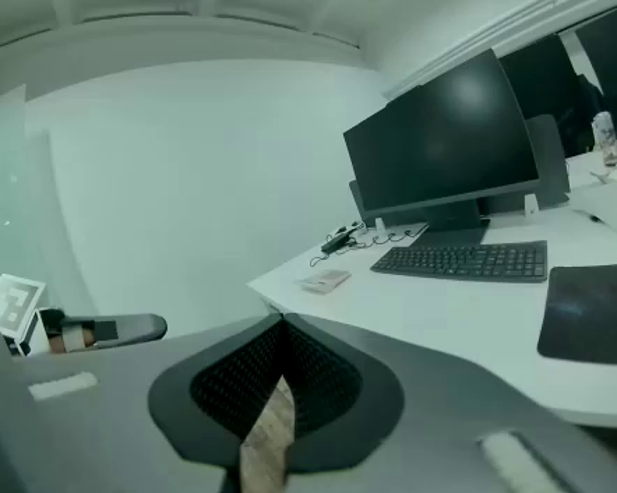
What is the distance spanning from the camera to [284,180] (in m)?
1.61

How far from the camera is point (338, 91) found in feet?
6.51

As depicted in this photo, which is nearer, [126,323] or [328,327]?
[328,327]

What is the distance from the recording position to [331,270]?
0.67 meters

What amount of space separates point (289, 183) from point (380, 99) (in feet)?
6.41

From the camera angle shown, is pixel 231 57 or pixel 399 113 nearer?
pixel 399 113

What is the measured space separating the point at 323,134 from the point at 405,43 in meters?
1.93

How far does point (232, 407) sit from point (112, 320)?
16.8cm

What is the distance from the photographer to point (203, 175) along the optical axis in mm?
1307

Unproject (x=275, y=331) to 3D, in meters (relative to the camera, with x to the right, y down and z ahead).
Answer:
(-0.016, 0.042, 0.102)

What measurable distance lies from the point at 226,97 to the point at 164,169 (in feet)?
2.66

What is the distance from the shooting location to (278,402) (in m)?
1.09

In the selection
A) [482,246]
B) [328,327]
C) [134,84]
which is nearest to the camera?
[328,327]

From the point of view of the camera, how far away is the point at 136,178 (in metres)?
1.08

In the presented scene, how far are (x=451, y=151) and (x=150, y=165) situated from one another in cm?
160.5

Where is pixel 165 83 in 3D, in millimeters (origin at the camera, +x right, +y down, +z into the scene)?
(-1111, -1249, 1125)

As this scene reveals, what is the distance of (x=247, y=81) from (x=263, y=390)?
2.12 meters

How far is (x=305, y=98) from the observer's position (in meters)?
1.75

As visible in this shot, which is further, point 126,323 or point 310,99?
point 310,99

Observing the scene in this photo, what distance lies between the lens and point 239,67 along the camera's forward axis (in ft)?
4.71

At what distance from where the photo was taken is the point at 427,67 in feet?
6.04

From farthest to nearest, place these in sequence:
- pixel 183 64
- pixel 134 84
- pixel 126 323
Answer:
pixel 183 64
pixel 134 84
pixel 126 323

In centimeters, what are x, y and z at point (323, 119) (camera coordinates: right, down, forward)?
(16.2, -124.3, 184.5)
